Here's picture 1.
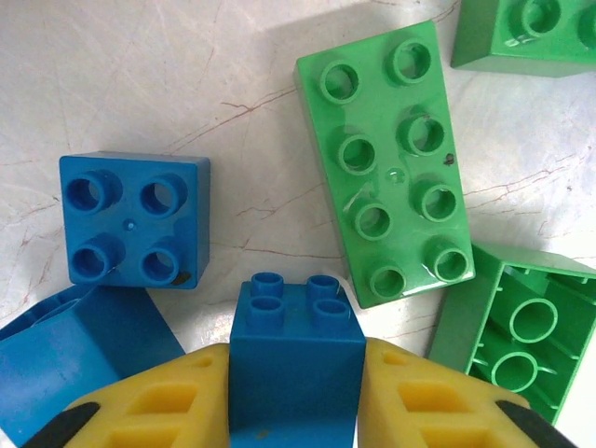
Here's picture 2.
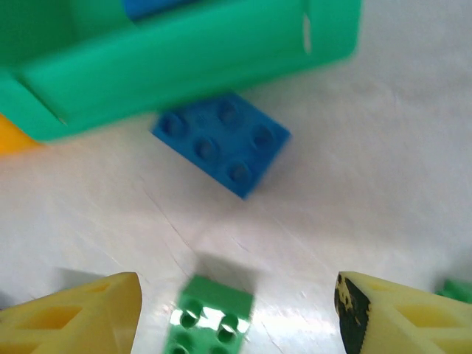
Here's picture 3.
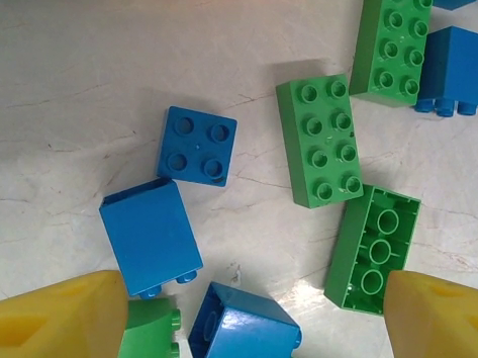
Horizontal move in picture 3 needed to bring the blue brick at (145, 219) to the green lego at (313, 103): right.
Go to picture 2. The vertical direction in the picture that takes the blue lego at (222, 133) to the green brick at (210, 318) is down.
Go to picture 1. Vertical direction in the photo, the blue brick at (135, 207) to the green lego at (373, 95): up.
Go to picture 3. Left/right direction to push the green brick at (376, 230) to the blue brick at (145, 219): left.
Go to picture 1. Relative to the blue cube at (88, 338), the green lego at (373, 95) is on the right in the image.
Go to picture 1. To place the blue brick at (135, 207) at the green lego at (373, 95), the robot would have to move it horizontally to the right in the image.
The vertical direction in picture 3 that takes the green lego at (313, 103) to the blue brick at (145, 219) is down.
